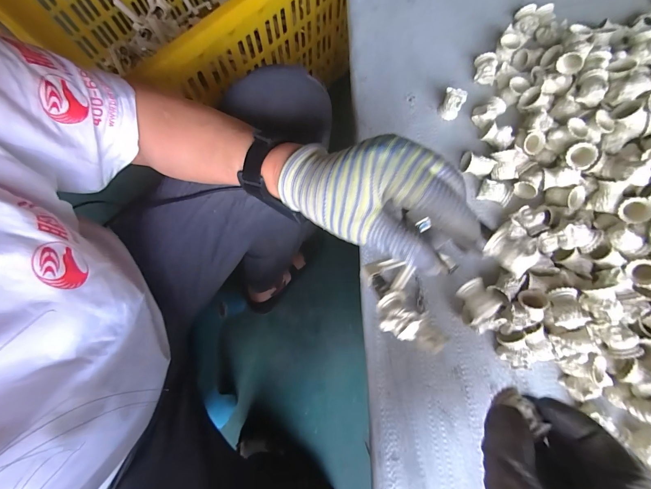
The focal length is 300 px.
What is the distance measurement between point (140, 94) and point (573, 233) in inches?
17.40

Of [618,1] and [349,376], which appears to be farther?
[349,376]

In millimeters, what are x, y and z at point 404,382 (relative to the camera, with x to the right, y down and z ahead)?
(76, 131, 284)

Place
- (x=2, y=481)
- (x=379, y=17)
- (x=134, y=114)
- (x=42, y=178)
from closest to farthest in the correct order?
(x=2, y=481)
(x=42, y=178)
(x=134, y=114)
(x=379, y=17)

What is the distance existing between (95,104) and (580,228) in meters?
0.451

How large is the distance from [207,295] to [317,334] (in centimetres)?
30.8

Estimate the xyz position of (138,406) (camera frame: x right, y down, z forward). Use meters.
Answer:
(-0.173, 0.151, 0.278)

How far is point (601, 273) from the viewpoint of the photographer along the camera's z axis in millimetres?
279

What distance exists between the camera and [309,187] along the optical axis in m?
0.238

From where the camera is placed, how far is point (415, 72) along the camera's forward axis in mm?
383

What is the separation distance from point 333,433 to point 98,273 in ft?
1.910

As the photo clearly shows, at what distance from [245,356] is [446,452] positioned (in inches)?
20.56

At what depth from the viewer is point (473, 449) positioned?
266mm

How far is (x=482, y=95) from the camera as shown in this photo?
1.226 ft

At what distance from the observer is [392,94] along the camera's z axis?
1.226ft

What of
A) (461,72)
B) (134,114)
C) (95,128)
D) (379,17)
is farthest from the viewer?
(379,17)

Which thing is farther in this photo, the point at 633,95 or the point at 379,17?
the point at 379,17

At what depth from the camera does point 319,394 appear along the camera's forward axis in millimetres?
660

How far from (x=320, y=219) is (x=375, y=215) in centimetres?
4.9

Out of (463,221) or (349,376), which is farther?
(349,376)

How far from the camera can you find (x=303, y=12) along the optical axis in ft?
1.933

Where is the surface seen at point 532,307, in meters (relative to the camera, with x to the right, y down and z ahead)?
(0.190, 0.058, 0.272)

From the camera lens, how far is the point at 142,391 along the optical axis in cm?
28.9
